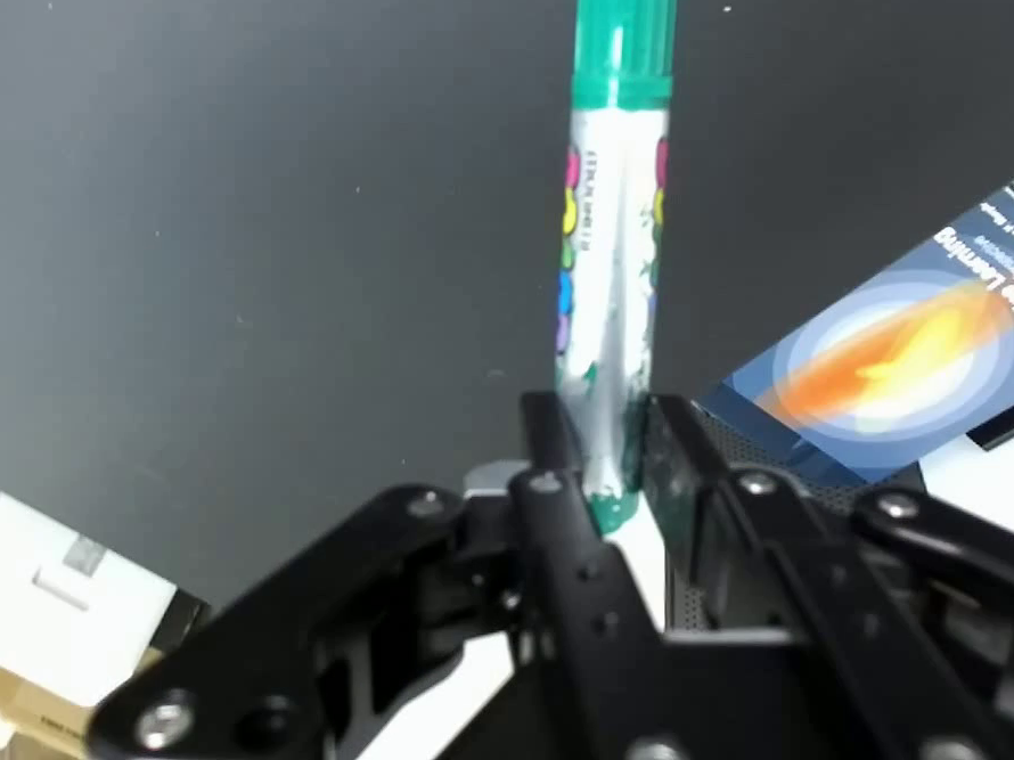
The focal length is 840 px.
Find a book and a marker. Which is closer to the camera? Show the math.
Book: at (921, 340), depth: about 63.2 cm
Marker: at (616, 226), depth: about 15.2 cm
Comparison: 15.2 < 63.2
Answer: marker
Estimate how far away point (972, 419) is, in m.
0.673
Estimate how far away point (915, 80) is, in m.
0.299
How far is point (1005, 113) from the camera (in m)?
0.300
